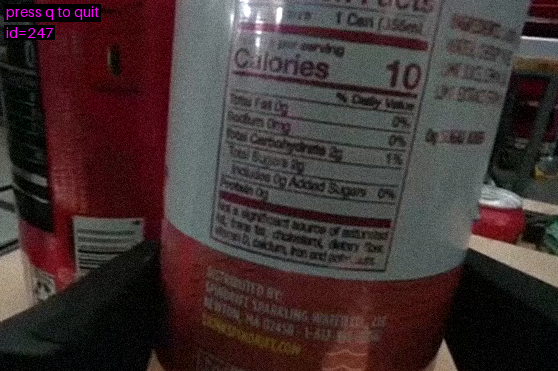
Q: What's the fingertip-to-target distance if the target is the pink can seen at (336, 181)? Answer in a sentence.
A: The straight-line distance between the gripper tips and the pink can seen at (336, 181) is 0.045 metres.
